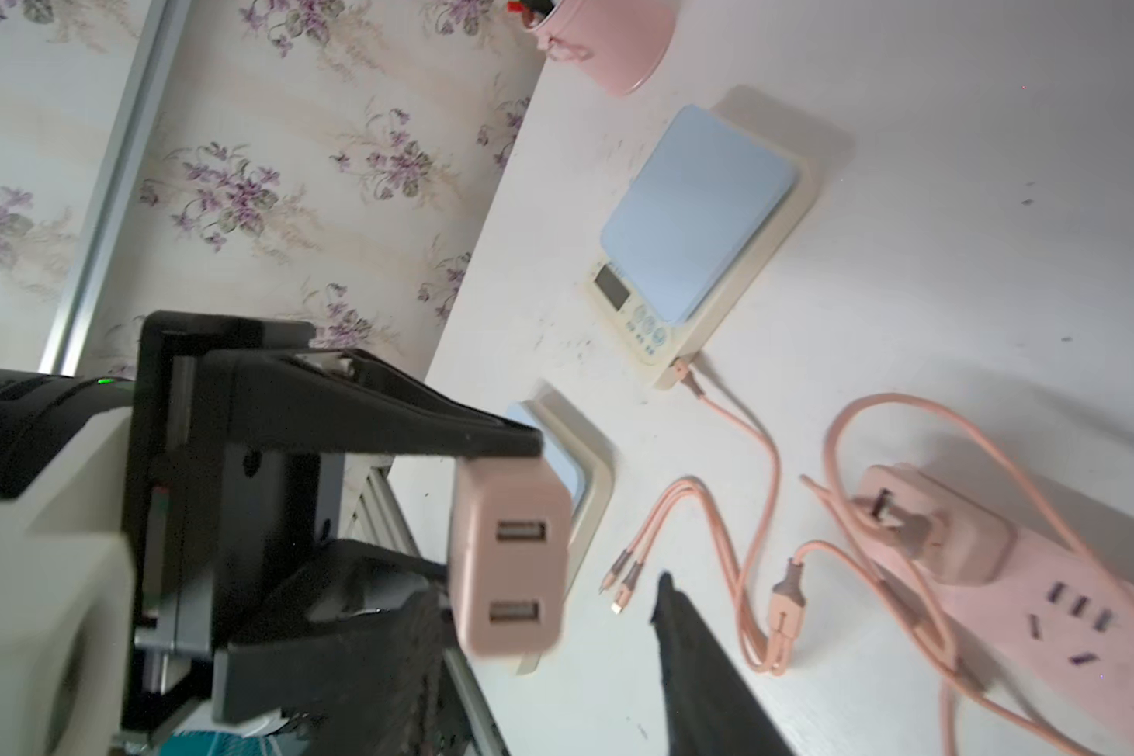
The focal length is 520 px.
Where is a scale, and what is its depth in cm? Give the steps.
Location: (716, 200)
Edge pixels: (612, 330), (760, 138)
Apparent span = sqrt((760 - 612)**2 + (330 - 138)**2) = 242 px
Real span ~ 16.8 cm
Distance = focal length * real span / apparent span = 520 * 16.8 / 242 = 36.1 cm
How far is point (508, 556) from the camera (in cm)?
12.6
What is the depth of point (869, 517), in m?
0.204
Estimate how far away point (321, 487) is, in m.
0.177
